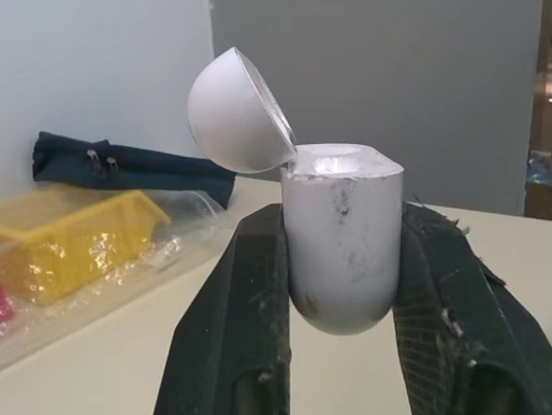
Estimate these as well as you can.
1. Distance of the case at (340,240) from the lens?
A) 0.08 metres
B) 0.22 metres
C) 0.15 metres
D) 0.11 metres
A
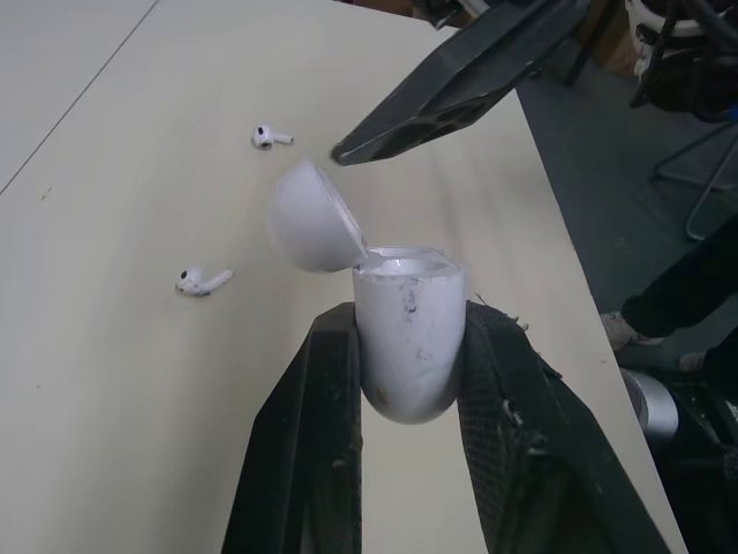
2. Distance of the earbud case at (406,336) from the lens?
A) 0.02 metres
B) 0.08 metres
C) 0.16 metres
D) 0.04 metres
B
